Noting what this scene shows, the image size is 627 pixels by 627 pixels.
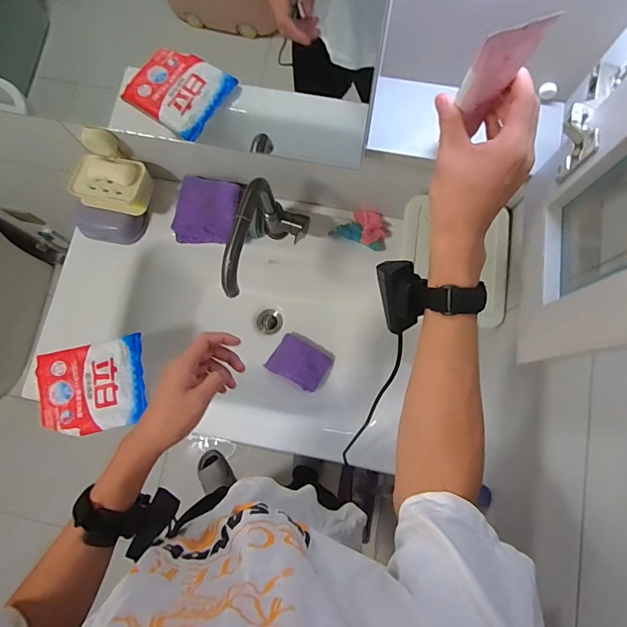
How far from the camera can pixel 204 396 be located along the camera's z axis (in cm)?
45.2

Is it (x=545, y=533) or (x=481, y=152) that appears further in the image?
(x=545, y=533)

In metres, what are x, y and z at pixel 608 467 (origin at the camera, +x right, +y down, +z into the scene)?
(0.264, 0.138, 0.382)

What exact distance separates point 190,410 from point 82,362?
0.46 m

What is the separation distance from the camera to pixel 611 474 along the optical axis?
37.9 cm

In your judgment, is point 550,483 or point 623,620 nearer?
point 623,620

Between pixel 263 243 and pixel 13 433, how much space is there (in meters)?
1.69

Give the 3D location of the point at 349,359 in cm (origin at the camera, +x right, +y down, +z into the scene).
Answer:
(7.5, 9.4, 88.3)

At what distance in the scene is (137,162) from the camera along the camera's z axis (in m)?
0.79

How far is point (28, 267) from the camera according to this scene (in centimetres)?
144.5

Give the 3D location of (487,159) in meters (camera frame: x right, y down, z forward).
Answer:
(0.140, -0.125, 0.345)

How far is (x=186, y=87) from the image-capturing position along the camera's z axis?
2.973 feet

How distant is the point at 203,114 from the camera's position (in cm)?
90.7

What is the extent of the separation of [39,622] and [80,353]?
0.50 m

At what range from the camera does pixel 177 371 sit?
44.5cm

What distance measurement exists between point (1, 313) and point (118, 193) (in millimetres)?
1016

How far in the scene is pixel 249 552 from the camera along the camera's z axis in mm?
361

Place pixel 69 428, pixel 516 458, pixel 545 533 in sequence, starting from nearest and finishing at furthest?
pixel 545 533 → pixel 516 458 → pixel 69 428

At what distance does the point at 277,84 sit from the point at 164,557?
207.7 centimetres

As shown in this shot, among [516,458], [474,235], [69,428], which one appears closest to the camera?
[474,235]

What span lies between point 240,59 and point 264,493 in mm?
1971

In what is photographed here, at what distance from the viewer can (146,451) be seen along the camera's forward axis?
420 mm

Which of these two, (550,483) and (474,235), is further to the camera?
(550,483)
